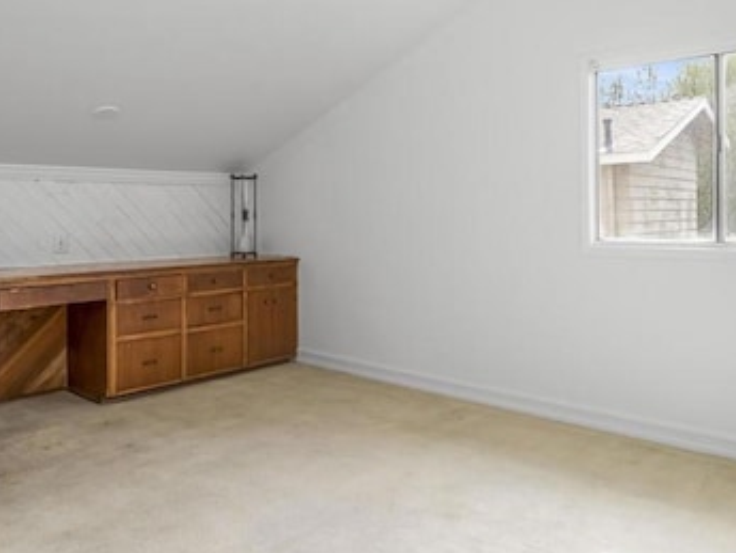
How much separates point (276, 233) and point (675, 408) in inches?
126

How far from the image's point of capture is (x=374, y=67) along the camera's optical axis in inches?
177

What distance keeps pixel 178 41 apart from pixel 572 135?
86.4 inches

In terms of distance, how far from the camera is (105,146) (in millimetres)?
4399

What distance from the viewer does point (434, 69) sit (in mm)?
4261

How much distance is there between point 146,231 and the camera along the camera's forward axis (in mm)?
5068

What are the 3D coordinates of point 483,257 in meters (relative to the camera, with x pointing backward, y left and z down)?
(-4.13, -0.70, -0.13)

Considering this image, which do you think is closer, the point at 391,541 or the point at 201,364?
the point at 391,541

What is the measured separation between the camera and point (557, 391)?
12.6 feet

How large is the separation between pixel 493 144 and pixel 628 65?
2.87ft

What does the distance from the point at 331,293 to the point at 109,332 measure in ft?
5.16

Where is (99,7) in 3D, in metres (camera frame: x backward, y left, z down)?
(-3.10, 1.25, -1.26)

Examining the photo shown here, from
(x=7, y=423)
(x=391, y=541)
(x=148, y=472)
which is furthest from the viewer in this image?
(x=7, y=423)

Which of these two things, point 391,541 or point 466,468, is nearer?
point 391,541

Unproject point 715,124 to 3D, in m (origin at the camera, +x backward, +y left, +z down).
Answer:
(-3.28, -1.73, -0.76)

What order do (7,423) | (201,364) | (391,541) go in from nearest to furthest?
(391,541), (7,423), (201,364)

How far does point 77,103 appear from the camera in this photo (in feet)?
12.5

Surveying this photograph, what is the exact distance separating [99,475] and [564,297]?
8.12ft

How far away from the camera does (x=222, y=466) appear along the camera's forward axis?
3.20 metres

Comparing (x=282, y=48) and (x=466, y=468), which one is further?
(x=282, y=48)

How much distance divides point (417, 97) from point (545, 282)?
1486mm

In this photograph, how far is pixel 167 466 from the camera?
3201 millimetres

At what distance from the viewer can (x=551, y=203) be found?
3779 mm
